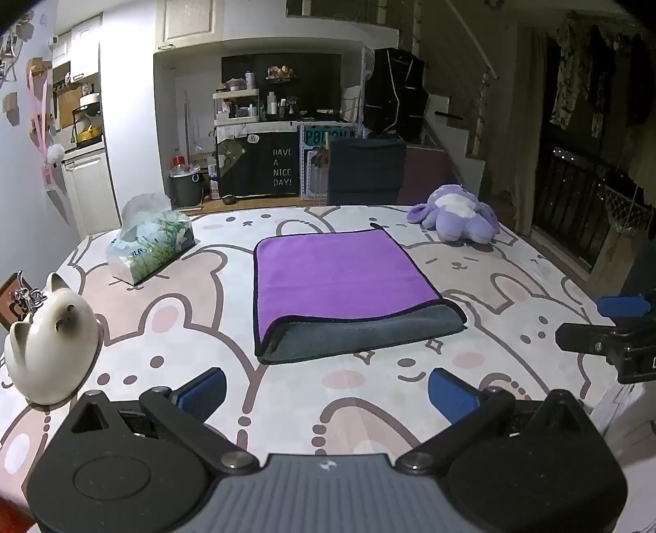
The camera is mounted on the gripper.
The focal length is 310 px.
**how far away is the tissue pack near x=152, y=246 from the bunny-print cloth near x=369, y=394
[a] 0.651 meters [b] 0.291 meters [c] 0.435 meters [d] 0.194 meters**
[c] 0.435 meters

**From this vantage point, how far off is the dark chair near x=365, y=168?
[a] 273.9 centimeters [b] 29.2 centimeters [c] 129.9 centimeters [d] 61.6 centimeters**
[c] 129.9 centimeters

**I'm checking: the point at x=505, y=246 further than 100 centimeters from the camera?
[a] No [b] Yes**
[a] No

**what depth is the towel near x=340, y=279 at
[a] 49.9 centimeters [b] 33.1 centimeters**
[a] 49.9 centimeters

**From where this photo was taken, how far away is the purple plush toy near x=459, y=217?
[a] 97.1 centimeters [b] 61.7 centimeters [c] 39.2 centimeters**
[b] 61.7 centimeters

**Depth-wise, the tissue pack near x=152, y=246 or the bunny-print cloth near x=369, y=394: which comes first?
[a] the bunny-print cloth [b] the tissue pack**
[a] the bunny-print cloth

